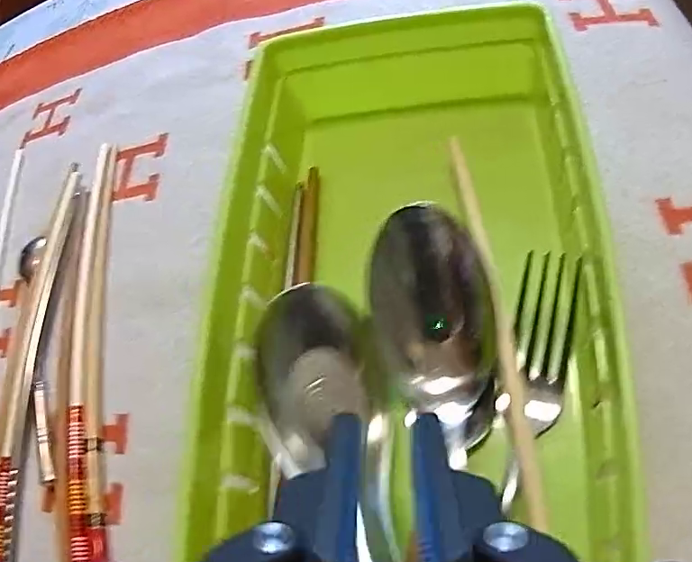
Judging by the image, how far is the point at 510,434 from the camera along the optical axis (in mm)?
157

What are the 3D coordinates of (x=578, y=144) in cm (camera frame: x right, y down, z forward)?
(7.0, -4.2, 15.4)

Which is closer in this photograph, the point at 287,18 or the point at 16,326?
the point at 16,326

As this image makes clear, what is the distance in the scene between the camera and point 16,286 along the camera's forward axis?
0.26 m

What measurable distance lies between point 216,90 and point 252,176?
4.64 inches

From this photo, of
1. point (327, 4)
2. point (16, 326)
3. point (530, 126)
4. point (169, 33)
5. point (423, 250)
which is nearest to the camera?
point (423, 250)

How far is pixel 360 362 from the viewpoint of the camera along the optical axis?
0.17 metres

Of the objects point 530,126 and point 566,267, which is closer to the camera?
point 566,267

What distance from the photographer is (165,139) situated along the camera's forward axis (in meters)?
0.28

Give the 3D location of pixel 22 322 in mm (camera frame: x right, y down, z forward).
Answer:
(-158, 20, 235)

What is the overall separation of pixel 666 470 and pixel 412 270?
0.338 ft

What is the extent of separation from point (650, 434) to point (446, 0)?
0.24 metres

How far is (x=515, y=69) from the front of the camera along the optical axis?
8.24 inches

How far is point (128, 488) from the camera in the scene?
0.629 ft

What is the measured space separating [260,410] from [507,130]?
147mm

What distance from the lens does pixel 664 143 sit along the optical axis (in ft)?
0.64

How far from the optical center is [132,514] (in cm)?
18.6

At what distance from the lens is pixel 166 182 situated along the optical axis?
0.850 feet

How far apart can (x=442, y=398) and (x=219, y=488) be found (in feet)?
0.23

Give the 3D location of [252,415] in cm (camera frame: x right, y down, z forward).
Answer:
(-2.9, 4.2, 16.7)

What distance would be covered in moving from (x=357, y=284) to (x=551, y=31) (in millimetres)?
119

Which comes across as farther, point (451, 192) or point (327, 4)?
point (327, 4)

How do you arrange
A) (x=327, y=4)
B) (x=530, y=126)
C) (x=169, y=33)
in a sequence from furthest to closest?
1. (x=169, y=33)
2. (x=327, y=4)
3. (x=530, y=126)
